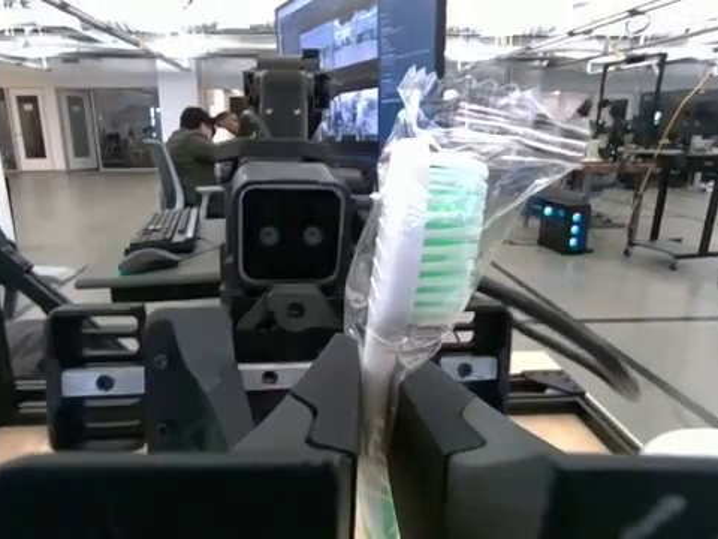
### Need the camera-distance difference: the spot at pixel (124, 78) minus the spot at pixel (244, 327).
Options: 8.09 meters | 2.46 meters | 4.46 meters
4.46 meters

### Need the camera-distance difference: the spot at pixel (684, 246) minus the spot at pixel (437, 222).
Options: 10.54 meters | 7.01 meters | 3.10 meters | 4.66 meters
4.66 meters

### Need the camera-distance difference: the spot at pixel (12, 77) minus the spot at pixel (623, 316).
Options: 1.92 meters | 0.62 meters | 1.09 meters
1.09 meters

### Need the camera-distance difference: the spot at pixel (111, 39) minus the green-bristled toothbrush located at (431, 246).
Options: 8.65 meters | 4.44 meters
4.44 meters

### Quick check: how far is the spot at pixel (12, 77) from the green-bristled toothbrush located at (431, 246)?
Options: 26.52 meters | 5.80 meters | 12.40 meters | 2.71 meters
5.80 meters

### Tell me how far it is between the spot at pixel (623, 316) and the spot at pixel (437, 222).
Options: 5.53 meters | 3.69 meters
3.69 meters

### What distance is there between the spot at pixel (244, 327) and the spot at pixel (684, 246)?
Options: 11.93 meters | 5.48 meters
5.48 meters

### Report the point-to-point distance between the spot at pixel (124, 78) and the spot at pixel (111, 39).
Options: 0.36 meters | 0.76 meters | 0.08 meters | 0.17 meters
0.36 meters

